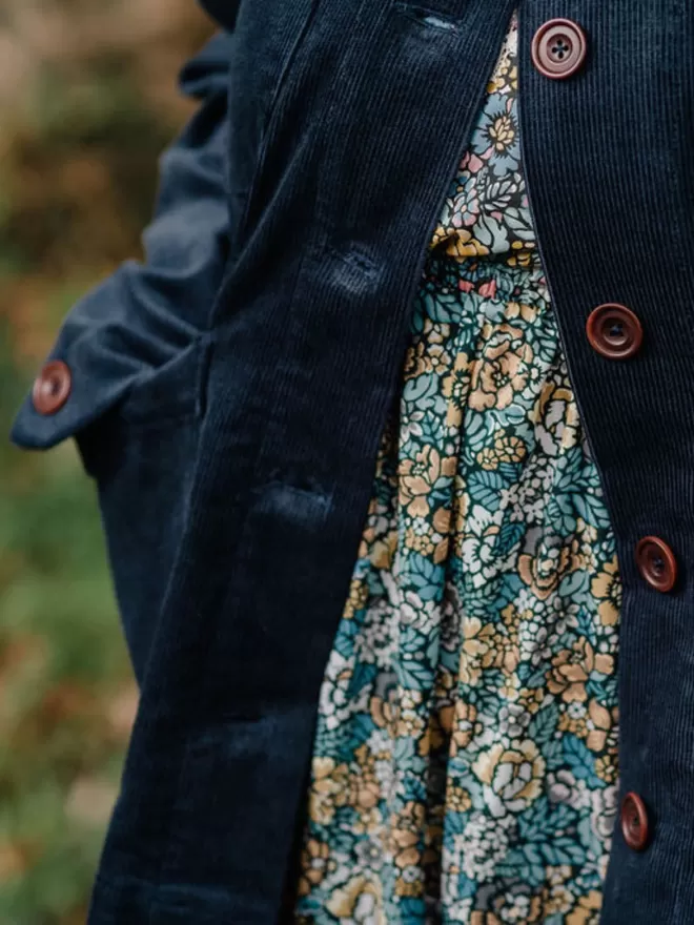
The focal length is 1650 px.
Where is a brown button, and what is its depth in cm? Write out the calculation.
Position in the image: (558, 48)
Edges: (550, 76), (568, 19)
Size in pixels = √((568 - 550)² + (76 - 19)²) = 60 px
True size ≈ 2.3 cm
Depth = focal length × true size / size in pixels = 1650 × 2.3 / 60 = 63.2 cm
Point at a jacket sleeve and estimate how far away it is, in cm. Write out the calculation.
Position in the image: (156, 283)
Edges: (45, 447), (231, 34)
Size in pixels = √((231 - 45)² + (447 - 34)²) = 453 px
True size ≈ 22.9 cm
Depth = focal length × true size / size in pixels = 1650 × 22.9 / 453 = 83.4 cm
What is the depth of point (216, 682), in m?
0.779
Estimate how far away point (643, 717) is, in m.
0.708
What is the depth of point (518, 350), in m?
0.698
